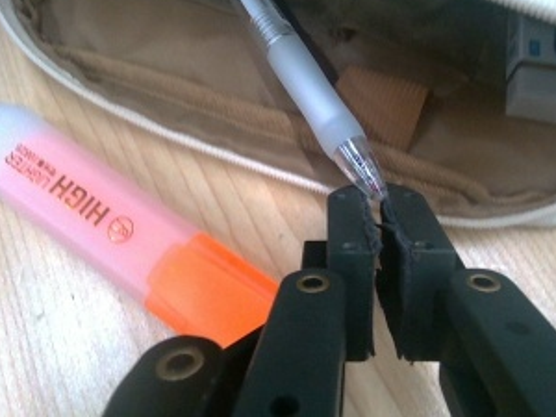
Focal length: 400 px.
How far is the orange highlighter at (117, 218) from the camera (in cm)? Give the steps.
Physical size ≈ 2.3 cm
Edges: (89, 261), (138, 189)
Size in pixels = √((138 - 89)² + (261 - 189)²) = 87 px
Distance = focal length · physical size / size in pixels = 400 · 2.3 / 87 = 10.6 cm
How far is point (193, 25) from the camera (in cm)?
13.5
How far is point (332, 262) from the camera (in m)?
0.07
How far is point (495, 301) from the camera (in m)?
0.06
